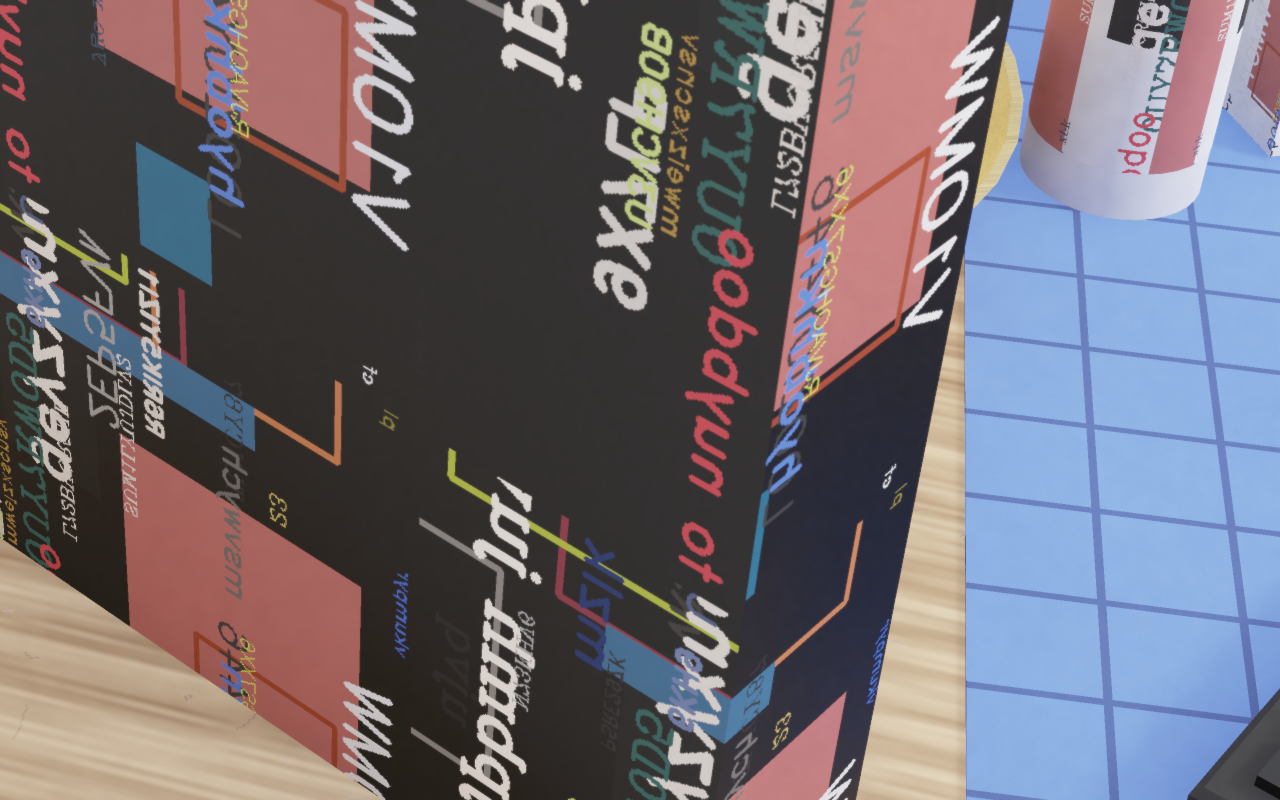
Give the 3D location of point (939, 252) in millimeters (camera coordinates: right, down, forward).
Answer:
(49, -24, 421)

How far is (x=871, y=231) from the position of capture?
0.40m

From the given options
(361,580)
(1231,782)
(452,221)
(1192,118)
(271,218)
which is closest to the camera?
(452,221)

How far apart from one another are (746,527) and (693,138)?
6.8cm

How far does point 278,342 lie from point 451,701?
76 mm

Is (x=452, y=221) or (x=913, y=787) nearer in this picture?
(x=452, y=221)

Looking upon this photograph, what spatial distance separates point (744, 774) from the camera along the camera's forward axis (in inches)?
17.94

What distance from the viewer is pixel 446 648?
1.579ft

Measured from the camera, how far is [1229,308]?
680 millimetres

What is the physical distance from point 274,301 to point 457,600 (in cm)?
6.4

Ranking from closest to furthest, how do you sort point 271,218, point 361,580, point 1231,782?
1. point 271,218
2. point 361,580
3. point 1231,782

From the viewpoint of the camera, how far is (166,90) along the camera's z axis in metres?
0.46

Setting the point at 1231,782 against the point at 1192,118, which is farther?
the point at 1192,118

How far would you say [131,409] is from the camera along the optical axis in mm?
512

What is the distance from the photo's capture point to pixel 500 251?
1.376 feet

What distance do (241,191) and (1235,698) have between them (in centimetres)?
25.0

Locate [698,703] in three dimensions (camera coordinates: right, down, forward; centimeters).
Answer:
(1.0, 5.2, 44.1)

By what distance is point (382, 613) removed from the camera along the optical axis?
489 millimetres

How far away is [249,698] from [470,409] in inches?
4.77

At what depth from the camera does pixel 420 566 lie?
1.556ft

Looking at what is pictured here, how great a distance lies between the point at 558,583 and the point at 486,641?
1.12 inches

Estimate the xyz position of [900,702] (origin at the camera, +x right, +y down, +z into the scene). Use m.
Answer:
(0.056, 0.065, 0.555)
